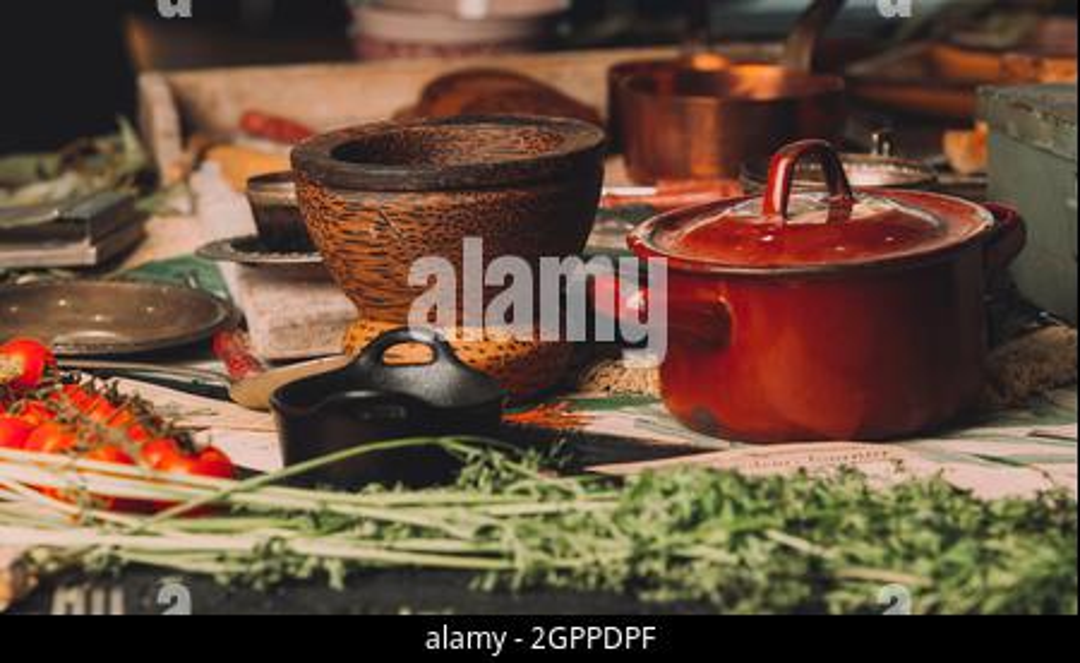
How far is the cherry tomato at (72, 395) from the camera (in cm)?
218.8
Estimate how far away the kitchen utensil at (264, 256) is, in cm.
271.7
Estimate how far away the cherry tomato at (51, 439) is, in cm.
204.5
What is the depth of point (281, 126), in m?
4.117
